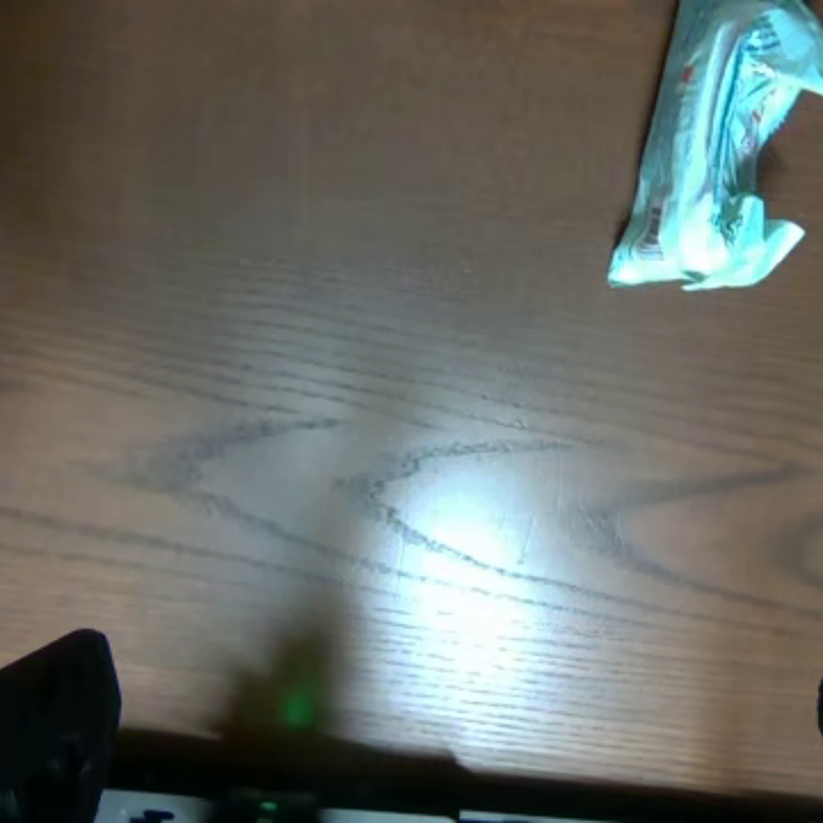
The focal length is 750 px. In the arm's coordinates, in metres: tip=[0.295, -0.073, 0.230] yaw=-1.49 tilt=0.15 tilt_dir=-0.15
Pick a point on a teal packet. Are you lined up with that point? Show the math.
Teal packet: at (750, 56)
Where the gripper would land: (446, 321)
Error right in the image ≈ 0.101 m
Error up in the image ≈ 0.101 m
Image right, in the arm's axes = (cos(yaw), sin(yaw)) = (cos(-1.49), sin(-1.49)) = (0.081, -0.997)
Image up, in the arm's axes = (-sin(yaw), cos(yaw)) = (0.997, 0.081)
Move = error right · image right + error up · image up = 0.101 · (0.081, -0.997) + 0.101 · (0.997, 0.081) = (0.109, -0.093) m
Target = tip + move = (0.295, -0.073) + (0.109, -0.093) = (0.404, -0.166) m
Length of the move = √(0.109² + (-0.093)²) = 0.143 m
Lined up (within 0.02 m)? 0.143 ≥ 0.02, so no
